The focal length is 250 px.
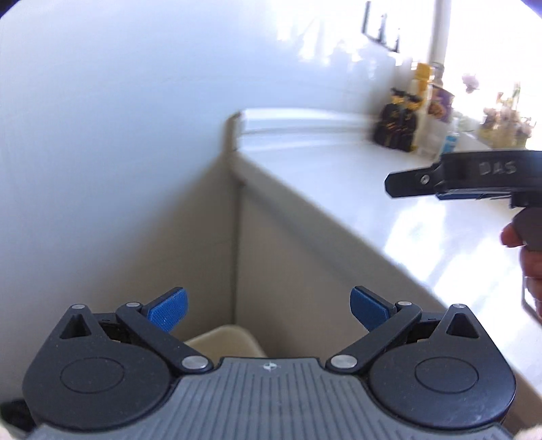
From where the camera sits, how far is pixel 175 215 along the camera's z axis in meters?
0.319

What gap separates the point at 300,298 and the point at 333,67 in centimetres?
37.7

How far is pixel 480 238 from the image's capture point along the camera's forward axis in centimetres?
23.9

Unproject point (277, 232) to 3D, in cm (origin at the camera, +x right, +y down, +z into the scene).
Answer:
(0.3, 1.7, 31.5)

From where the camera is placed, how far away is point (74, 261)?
0.237 m

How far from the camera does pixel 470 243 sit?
224 millimetres

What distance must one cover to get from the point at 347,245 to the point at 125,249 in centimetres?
28.3

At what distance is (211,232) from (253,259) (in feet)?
0.264

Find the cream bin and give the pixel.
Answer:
(225, 340)

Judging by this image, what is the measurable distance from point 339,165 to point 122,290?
0.387 m

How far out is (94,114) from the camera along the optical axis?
0.184 meters

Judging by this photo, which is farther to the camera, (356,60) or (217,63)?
(356,60)

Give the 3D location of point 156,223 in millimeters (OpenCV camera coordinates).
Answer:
(-163, 6, 304)

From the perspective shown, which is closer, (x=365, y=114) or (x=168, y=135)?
(x=168, y=135)

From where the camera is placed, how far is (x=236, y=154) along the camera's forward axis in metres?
0.322

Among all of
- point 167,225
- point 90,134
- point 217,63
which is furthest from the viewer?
point 167,225

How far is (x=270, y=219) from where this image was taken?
0.321 metres

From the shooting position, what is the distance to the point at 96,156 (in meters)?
0.209
